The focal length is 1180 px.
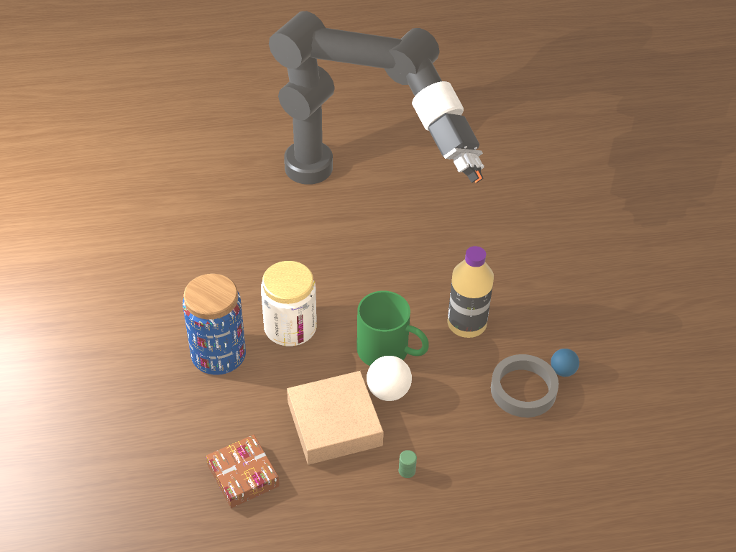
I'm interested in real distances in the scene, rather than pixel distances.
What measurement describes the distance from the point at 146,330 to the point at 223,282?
201mm

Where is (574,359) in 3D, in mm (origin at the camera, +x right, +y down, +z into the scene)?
(310, 125, 1764)

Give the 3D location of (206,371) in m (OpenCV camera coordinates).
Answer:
(-0.243, 0.145, 1.774)

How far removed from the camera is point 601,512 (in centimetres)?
163.8

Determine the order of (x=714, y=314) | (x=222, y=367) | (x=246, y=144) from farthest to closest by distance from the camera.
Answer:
(x=246, y=144) > (x=714, y=314) > (x=222, y=367)

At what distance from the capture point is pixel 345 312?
186.7 centimetres

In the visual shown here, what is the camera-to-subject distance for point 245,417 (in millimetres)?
1732

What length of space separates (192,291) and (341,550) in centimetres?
42.5

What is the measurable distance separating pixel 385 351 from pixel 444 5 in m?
0.93

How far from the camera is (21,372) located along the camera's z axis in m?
1.78

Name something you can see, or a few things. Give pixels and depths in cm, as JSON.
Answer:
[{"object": "ball", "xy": [565, 362], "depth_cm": 176.1}]

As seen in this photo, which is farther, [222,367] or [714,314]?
[714,314]

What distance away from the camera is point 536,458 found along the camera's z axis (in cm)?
169.5

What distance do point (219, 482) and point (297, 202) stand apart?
57.4cm

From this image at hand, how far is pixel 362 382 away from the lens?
5.681 ft

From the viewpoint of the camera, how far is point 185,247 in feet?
6.40

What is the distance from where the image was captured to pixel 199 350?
1.74 m

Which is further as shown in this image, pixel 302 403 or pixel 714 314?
pixel 714 314
